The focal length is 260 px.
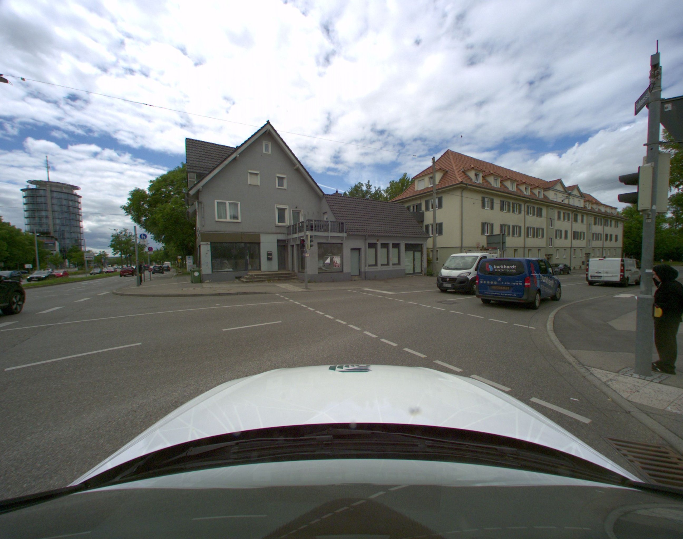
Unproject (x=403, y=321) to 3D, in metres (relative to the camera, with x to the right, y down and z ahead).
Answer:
(1.57, 1.47, 7.11)

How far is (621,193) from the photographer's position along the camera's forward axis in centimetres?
363

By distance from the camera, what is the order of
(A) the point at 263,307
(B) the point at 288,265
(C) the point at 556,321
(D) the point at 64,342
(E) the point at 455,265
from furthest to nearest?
(B) the point at 288,265 → (E) the point at 455,265 → (A) the point at 263,307 → (C) the point at 556,321 → (D) the point at 64,342

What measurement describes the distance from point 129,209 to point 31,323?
30578 millimetres

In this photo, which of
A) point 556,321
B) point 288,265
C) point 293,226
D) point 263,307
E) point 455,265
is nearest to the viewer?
point 556,321

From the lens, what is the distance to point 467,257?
13.7 metres

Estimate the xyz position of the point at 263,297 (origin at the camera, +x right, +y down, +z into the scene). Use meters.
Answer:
(-3.71, 1.30, 11.50)

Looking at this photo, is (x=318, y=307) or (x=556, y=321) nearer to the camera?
(x=556, y=321)

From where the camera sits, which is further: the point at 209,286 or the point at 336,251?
the point at 336,251

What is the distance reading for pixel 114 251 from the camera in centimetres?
7478

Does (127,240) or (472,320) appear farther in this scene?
(127,240)

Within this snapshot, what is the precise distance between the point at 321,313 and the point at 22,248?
104957 millimetres

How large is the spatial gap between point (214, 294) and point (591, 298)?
54.6ft

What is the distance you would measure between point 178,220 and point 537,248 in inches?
1814

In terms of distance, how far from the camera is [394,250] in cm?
2197

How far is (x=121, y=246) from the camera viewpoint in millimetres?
63964

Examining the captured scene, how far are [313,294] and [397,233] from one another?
11.9 meters

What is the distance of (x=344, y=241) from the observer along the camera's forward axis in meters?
19.1

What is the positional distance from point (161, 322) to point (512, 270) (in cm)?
1092

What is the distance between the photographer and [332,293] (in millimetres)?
13067

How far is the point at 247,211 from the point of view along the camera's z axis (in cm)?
1939

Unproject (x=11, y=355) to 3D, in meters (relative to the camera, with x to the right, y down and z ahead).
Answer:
(-5.60, 1.45, 4.28)

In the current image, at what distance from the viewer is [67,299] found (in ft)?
39.6
